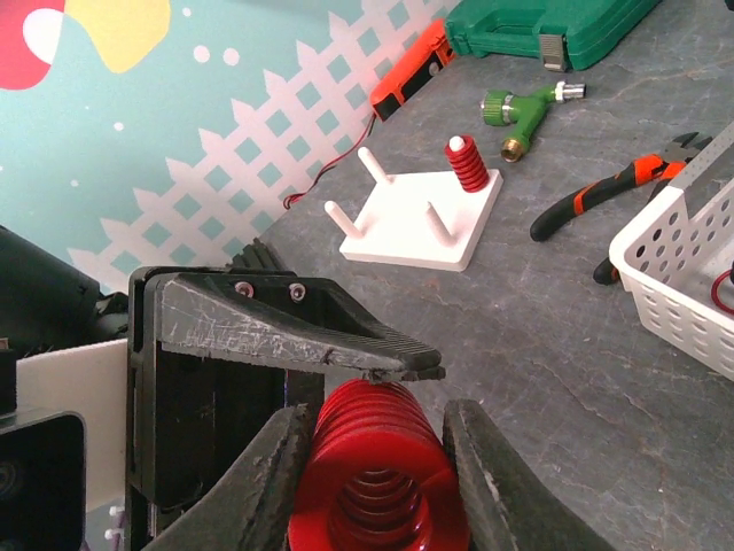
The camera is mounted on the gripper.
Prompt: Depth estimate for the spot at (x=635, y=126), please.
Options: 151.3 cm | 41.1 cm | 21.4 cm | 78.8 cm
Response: 41.1 cm

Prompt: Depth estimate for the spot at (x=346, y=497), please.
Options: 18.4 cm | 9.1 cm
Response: 9.1 cm

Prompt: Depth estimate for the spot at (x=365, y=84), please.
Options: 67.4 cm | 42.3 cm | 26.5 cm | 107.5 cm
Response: 67.4 cm

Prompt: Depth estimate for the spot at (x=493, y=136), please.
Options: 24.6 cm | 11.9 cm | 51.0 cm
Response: 51.0 cm

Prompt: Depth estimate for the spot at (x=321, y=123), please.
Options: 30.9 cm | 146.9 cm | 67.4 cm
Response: 67.4 cm

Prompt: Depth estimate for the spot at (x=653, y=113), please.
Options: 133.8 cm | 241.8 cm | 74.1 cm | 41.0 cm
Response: 41.0 cm

